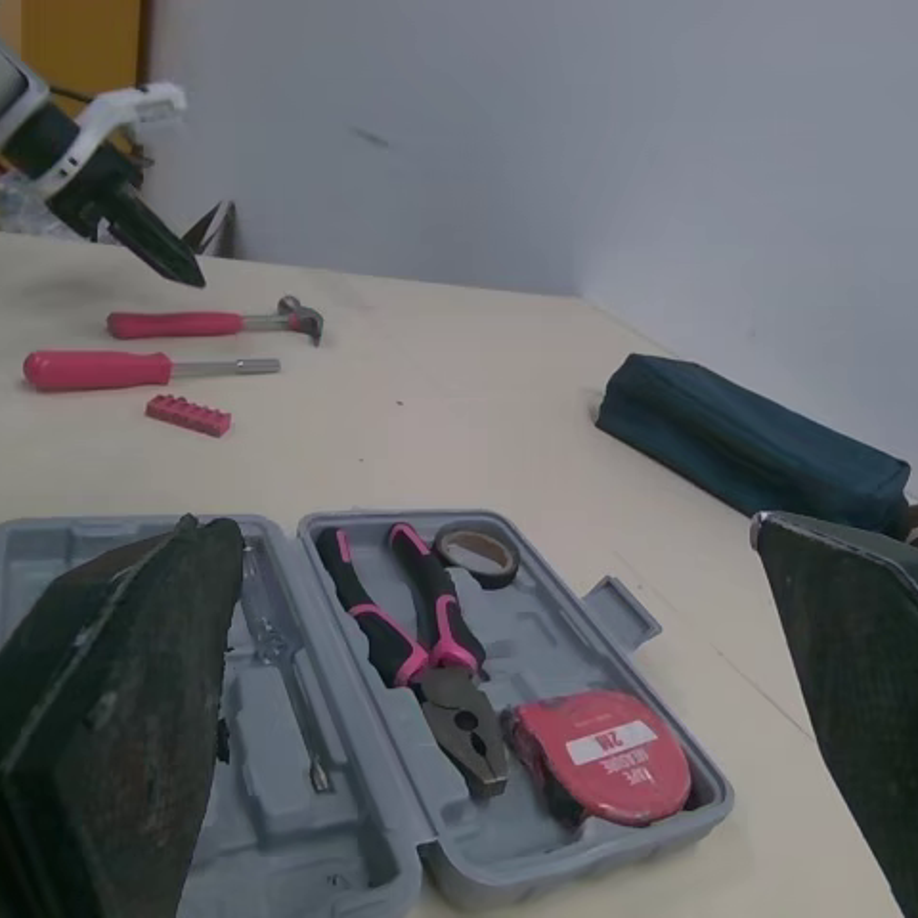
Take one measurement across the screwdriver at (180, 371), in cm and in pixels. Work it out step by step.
Physical size ≈ 16.6 cm
Endpoints: (23, 371), (276, 371)
Size in pixels = 276 - 23 = 253 px
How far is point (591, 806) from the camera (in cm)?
26.1
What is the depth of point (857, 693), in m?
0.076
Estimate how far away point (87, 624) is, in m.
0.065
